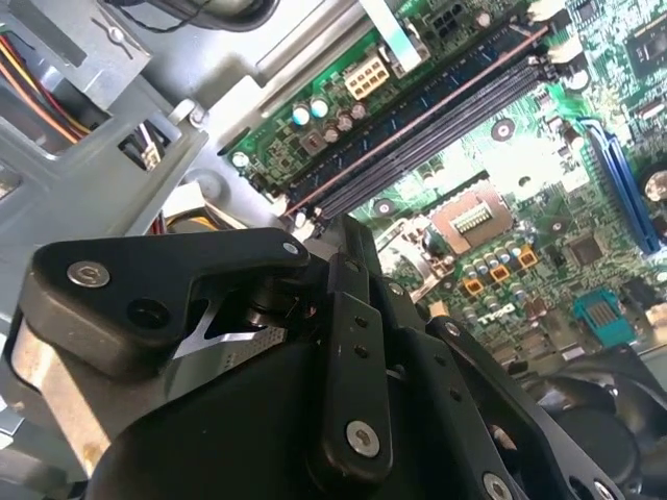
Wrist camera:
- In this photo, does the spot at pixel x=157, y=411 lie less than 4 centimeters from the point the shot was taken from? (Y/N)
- N
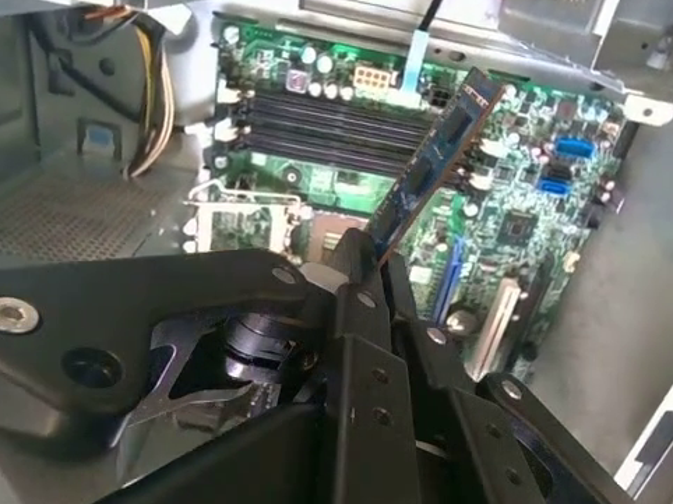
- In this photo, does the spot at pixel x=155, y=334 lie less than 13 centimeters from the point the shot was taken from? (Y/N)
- Y
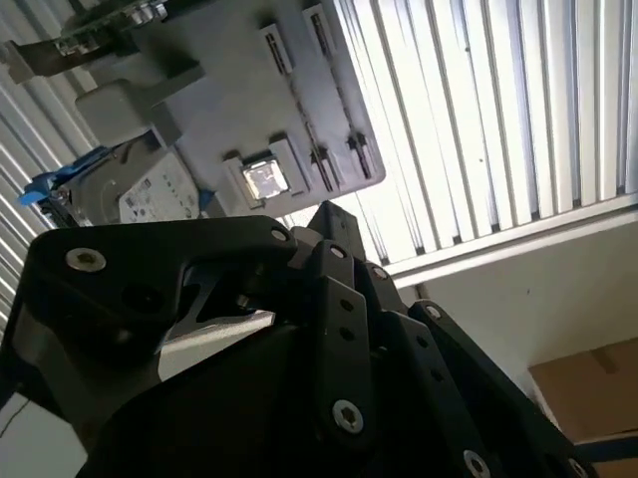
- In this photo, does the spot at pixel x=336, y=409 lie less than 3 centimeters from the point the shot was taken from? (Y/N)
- N
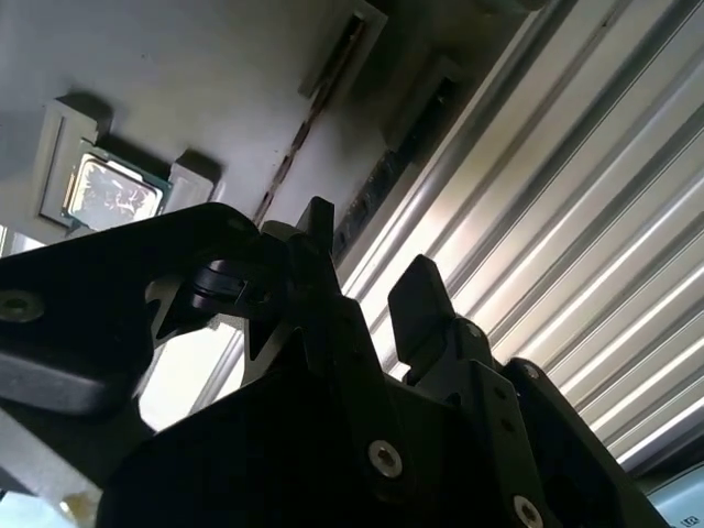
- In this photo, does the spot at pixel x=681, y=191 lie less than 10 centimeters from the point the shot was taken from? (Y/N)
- N
